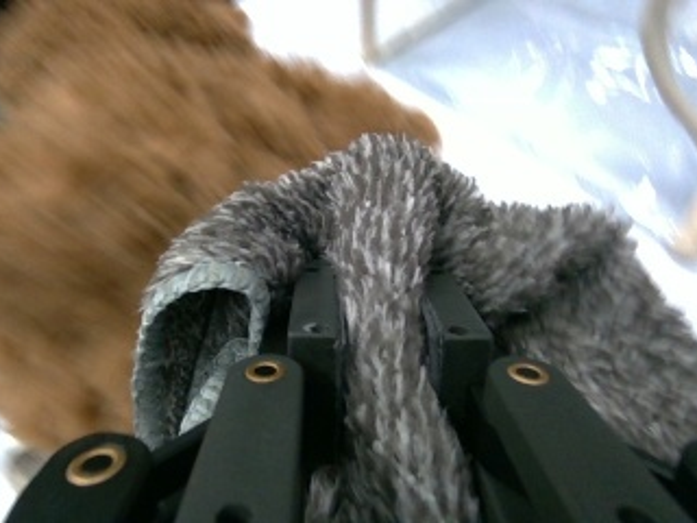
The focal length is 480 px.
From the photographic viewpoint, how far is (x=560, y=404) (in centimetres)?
6.3

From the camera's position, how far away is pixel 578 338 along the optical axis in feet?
0.317

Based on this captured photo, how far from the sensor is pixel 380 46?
0.335 meters

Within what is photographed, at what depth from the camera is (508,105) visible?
0.261 m

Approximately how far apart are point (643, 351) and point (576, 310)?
0.045 feet

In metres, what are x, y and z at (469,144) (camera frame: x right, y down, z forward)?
(0.063, -0.061, 0.251)

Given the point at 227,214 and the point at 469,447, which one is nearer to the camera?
the point at 469,447

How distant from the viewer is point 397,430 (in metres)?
0.069

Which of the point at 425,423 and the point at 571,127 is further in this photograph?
the point at 571,127

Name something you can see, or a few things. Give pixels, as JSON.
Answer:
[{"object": "bear", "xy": [25, 238]}]

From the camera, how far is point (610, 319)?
0.097m

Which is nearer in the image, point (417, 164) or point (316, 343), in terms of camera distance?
point (316, 343)

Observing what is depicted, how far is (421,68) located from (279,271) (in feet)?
0.860

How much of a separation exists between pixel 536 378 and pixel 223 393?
4.5 cm

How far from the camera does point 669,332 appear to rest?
0.093m

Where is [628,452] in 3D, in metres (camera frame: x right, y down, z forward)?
(0.031, 0.021, 0.055)

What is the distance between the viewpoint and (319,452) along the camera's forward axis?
7.4 cm

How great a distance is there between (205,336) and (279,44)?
0.377 meters
